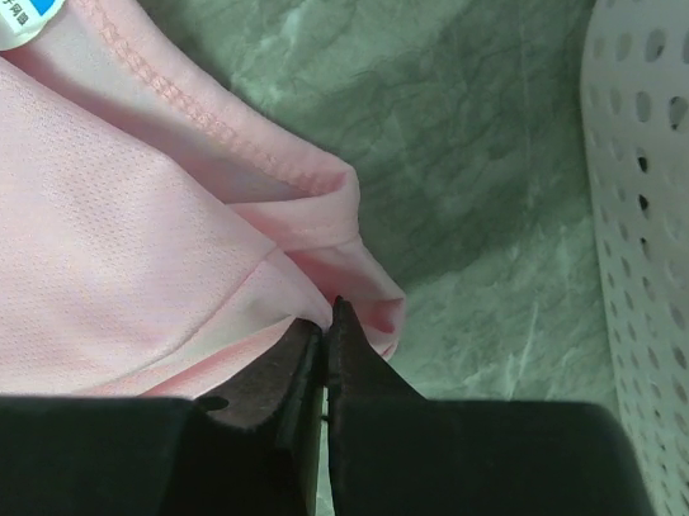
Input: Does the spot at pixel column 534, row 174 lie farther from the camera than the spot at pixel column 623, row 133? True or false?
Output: true
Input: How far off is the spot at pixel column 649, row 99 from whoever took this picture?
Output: 3.8 inches
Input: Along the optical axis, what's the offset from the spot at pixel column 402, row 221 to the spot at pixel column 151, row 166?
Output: -1.0 inches
